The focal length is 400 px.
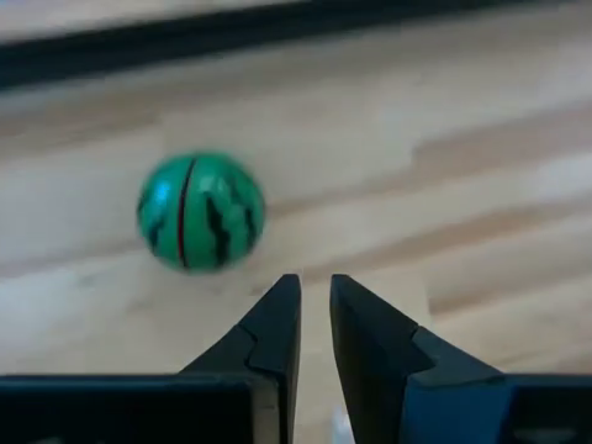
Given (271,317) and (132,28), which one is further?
(132,28)

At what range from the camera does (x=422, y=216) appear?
0.254 metres

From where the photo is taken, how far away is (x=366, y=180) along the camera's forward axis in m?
0.245

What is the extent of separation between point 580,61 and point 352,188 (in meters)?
0.174

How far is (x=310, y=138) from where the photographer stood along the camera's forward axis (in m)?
0.236

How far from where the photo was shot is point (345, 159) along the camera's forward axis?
0.241 meters

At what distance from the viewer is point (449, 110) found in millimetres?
250

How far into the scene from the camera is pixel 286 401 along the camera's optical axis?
0.064 meters

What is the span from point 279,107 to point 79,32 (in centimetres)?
11.3

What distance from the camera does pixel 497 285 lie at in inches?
10.61

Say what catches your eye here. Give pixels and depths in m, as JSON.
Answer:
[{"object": "melon", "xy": [200, 211], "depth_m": 0.172}]

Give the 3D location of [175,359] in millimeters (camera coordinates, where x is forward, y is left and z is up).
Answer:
(236, 72, -82)

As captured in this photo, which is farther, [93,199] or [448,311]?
[448,311]

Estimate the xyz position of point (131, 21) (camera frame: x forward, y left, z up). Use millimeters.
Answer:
(211, 88, 107)

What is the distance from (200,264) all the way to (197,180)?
38mm

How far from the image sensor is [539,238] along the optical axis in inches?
10.69

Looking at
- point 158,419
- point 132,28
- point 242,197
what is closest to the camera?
point 158,419

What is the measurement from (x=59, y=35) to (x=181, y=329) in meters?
0.174
